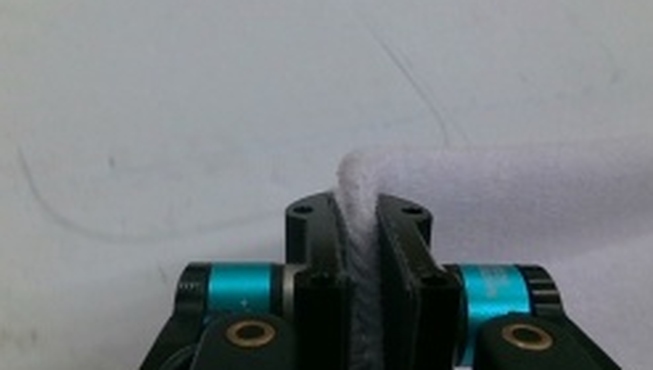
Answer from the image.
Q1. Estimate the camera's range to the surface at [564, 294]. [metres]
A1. About 0.184 m

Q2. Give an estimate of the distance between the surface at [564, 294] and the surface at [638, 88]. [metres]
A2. About 0.153 m

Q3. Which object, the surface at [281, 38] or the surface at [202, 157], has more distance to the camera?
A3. The surface at [281, 38]

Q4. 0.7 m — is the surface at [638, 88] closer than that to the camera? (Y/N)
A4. Y

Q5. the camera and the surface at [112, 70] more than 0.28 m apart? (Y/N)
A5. N

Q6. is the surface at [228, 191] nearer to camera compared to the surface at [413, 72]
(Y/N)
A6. Y

